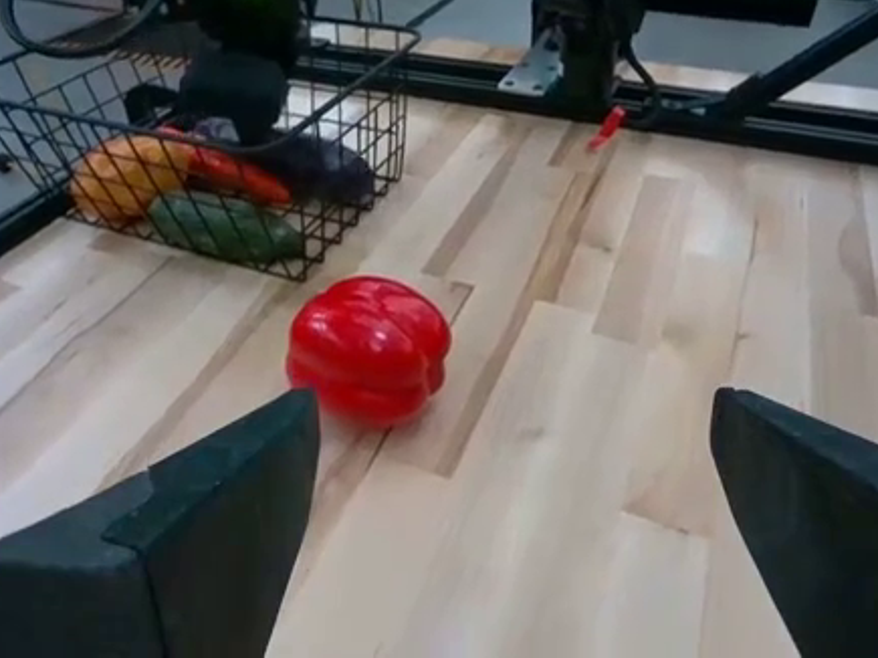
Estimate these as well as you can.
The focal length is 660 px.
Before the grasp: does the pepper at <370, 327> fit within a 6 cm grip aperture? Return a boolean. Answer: false
